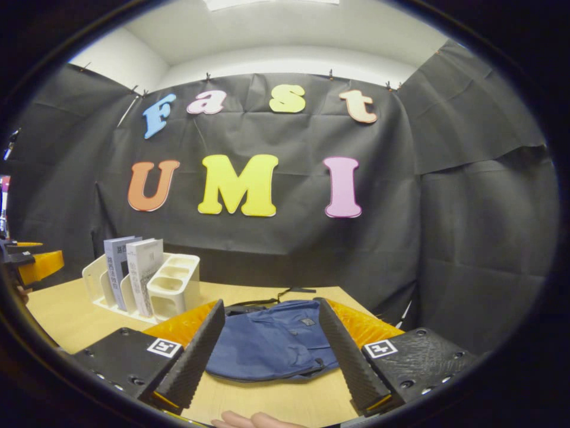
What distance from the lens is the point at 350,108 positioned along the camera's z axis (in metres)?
0.893

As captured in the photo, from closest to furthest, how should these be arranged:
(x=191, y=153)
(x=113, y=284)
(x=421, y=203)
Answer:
(x=113, y=284) < (x=421, y=203) < (x=191, y=153)

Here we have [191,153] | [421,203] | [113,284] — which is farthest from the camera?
[191,153]

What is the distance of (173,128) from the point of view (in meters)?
0.861

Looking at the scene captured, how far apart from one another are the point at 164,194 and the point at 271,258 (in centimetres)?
61.9

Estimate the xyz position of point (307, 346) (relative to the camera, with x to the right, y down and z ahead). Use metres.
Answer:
(0.055, 0.315, 0.321)

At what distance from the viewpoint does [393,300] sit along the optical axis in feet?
2.553

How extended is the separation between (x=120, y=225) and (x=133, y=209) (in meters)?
0.137

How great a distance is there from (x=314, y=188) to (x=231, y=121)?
0.575 metres

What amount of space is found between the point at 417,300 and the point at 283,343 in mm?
749

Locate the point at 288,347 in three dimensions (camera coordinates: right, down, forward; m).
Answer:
(0.015, 0.310, 0.313)

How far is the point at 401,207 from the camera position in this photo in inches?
31.13

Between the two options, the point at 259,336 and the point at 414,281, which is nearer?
the point at 259,336

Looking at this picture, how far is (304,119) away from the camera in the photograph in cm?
89.9

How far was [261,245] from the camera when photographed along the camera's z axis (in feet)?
2.598

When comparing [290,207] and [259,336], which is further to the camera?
[290,207]

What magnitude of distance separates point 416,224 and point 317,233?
0.490 meters

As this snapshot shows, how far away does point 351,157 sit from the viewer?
2.760 ft

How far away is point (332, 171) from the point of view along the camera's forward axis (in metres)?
0.825

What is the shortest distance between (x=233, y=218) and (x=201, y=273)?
32.0 centimetres

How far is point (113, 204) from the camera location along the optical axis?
2.535 ft

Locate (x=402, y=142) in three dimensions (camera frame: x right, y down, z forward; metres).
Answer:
(0.612, -0.436, 0.820)

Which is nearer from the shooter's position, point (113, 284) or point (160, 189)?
point (113, 284)
